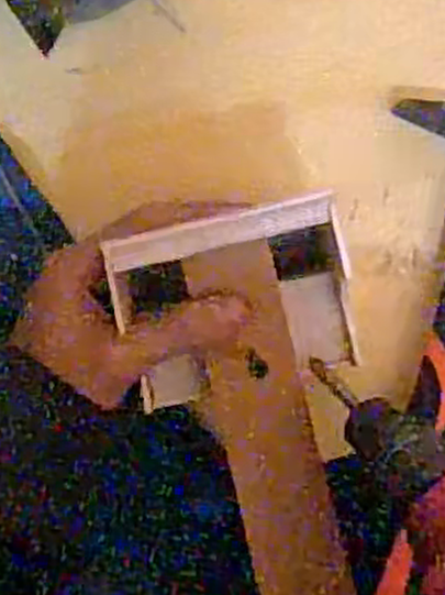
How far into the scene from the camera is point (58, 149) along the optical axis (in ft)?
1.402

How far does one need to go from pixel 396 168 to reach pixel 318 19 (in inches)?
3.55

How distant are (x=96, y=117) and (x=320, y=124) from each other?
0.120 metres

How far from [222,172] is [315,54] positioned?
81 mm

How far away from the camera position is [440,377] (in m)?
0.425

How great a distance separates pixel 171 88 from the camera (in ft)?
1.444

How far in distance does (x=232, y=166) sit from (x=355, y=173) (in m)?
0.065

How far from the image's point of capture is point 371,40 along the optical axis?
437mm

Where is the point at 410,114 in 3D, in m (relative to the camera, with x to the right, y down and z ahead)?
(0.098, -0.096, 0.437)

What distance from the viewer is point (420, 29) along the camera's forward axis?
0.435 metres

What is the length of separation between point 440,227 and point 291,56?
0.386ft

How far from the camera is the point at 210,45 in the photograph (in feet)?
1.444

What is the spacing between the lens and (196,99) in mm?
442

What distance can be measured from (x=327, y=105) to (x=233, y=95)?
5.1cm

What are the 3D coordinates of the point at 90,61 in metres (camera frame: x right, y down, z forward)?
(-0.070, -0.125, 0.428)

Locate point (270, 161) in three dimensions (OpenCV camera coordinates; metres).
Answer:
(0.026, -0.073, 0.446)

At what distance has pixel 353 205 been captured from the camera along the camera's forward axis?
0.443 metres

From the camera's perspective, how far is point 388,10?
43.5cm
